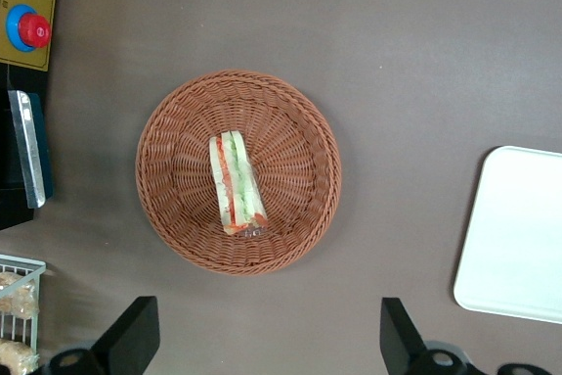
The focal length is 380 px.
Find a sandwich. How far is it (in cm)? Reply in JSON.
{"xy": [242, 212], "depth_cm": 48.3}
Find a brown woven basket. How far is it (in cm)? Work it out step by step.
Pixel: (288, 136)
Edge pixels: (238, 70), (238, 274)
Size in the image = 274 - 70 = 204 px
Actual size ≈ 28.9 cm
Distance from the camera = focal length * actual size / size in the image = 380 * 28.9 / 204 = 53.8 cm
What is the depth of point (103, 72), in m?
0.569
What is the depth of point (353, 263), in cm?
60.5
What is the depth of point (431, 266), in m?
0.600
